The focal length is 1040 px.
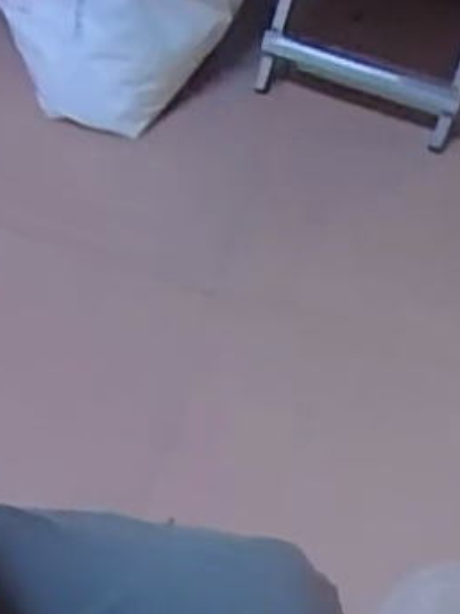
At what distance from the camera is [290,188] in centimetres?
161.9

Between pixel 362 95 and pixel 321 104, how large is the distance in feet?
0.221

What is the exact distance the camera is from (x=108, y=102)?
1378 mm

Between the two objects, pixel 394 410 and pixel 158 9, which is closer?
pixel 158 9

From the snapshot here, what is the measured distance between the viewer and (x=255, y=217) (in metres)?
1.628

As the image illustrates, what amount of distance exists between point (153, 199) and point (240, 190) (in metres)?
0.153

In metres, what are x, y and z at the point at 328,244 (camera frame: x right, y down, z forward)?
(0.153, -0.098, 1.629)

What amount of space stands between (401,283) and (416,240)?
68 mm

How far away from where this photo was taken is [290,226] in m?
1.632

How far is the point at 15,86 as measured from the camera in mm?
1427

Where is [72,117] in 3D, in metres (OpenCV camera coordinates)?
(-0.216, -0.261, 1.418)

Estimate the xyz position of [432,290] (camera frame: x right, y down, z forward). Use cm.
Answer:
(31.1, -2.5, 162.4)

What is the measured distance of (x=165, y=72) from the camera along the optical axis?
1.305 m

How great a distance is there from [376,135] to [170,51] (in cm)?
37.7

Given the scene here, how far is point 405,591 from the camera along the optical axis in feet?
3.498

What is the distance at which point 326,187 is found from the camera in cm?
159.8

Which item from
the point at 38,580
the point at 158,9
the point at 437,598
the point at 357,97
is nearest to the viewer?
the point at 38,580

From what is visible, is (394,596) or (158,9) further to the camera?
(158,9)

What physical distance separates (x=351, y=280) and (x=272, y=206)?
167 mm

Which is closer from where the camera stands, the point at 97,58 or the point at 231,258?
the point at 97,58

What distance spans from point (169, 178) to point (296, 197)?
20.3cm

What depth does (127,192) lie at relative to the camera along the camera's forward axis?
154.2cm

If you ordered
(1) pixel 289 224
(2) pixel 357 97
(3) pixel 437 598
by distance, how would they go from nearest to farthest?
(3) pixel 437 598, (2) pixel 357 97, (1) pixel 289 224
